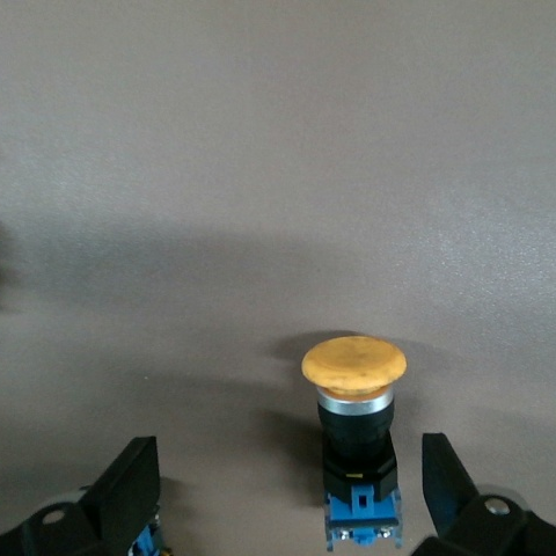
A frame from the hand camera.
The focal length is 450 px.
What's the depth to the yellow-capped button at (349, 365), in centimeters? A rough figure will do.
~16 cm
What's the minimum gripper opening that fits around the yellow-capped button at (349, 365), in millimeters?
~38 mm
